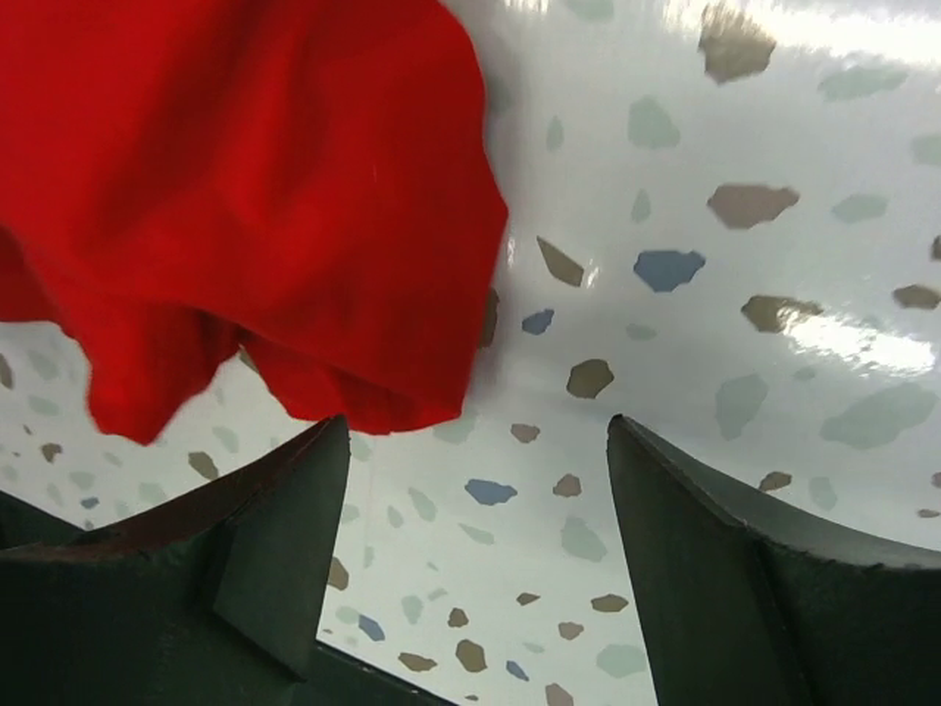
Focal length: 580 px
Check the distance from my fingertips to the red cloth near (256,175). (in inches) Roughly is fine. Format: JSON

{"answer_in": 3}

